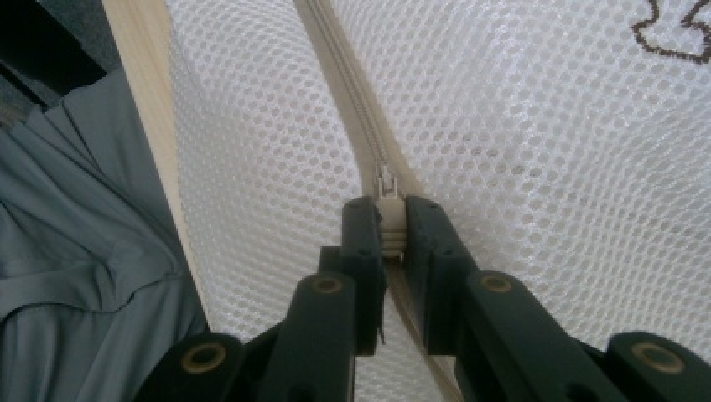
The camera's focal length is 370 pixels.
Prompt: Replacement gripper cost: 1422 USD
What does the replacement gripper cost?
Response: 1422 USD

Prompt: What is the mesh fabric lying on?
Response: A light wood-look table

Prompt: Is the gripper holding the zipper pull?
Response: Yes, between its jaws

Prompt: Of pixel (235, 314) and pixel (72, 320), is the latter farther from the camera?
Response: yes

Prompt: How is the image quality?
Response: Slightly soft and grainy

